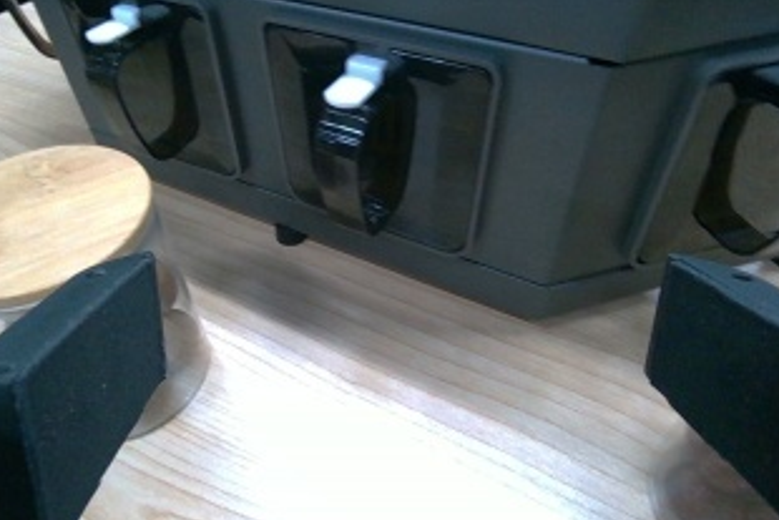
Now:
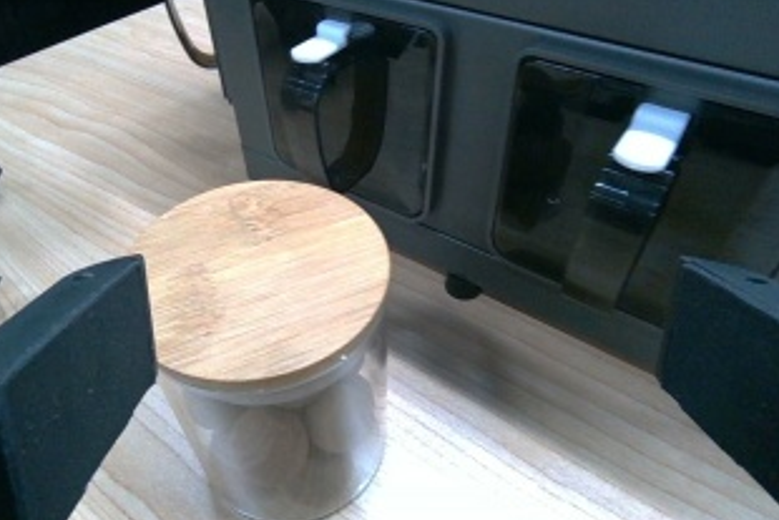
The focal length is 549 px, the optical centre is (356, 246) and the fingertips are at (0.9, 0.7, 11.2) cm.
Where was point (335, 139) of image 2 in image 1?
[157, 111]
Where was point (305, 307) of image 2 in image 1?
[69, 240]
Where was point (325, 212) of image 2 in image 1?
[104, 167]
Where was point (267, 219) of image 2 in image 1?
[54, 177]
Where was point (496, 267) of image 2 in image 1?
[299, 210]
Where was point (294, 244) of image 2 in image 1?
[72, 194]
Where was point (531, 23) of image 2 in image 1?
out of view
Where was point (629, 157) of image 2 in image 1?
[335, 97]
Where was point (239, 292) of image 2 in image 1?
[18, 233]
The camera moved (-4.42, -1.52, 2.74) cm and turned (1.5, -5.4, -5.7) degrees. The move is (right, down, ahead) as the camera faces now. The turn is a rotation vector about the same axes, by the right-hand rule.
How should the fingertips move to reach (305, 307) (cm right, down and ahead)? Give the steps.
Match in image 1: (69, 240)
Lens distortion: small
Corrected for the turn = (69, 240) rotated by (-1.5, 5.4, 5.7) degrees = (133, 230)
Disparity in x = 133 − 305 = -172 px
Pixels from centre = 133 − 356 = -223 px
Depth = (focal length × move right − pixels from centre × move ahead) / disparity = (549 × (-4.42) − (-223) × 2.74) / (-172) = (-2426.58 − (-611.02)) / (-172) = -1815.56 / (-172) = 10.6 cm
Right of the camera = (x − centre x) × depth / focal length = (305 − 356) × 10.6 / 549 = -1.0 cm
Down from the camera = (y − centre y) × depth / focal length = (307 − 246) × 10.6 / 549 = 1.2 cm
Offset = (right, down, depth) − fingertips = (-1.0, 1.2, 10.6) − (0.9, 0.7, 11.2) = (-1.9, 0.5, -0.6) cm
Is that point where the fingertips would close? yes
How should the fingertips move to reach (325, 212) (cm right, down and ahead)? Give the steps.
Match in image 1: (104, 167)
Lens distortion: small
Corrected for the turn = (104, 167) rotated by (-1.5, 5.4, 5.7) degrees = (173, 163)
Disparity in x = 173 − 325 = -152 px
Pixels from centre = 173 − 356 = -183 px
Depth = (focal length × move right − pixels from centre × move ahead) / disparity = (549 × (-4.42) − (-183) × 2.74) / (-152) = (-2426.58 − (-501.42)) / (-152) = -1925.16 / (-152) = 12.7 cm
Right of the camera = (x − centre x) × depth / focal length = (325 − 356) × 12.7 / 549 = -0.7 cm
Down from the camera = (y − centre y) × depth / focal length = (212 − 246) × 12.7 / 549 = -0.8 cm
Offset = (right, down, depth) − fingertips = (-0.7, -0.8, 12.7) − (0.9, 0.7, 11.2) = (-1.6, -1.5, 1.5) cm
Is that point where the fingertips would close? no
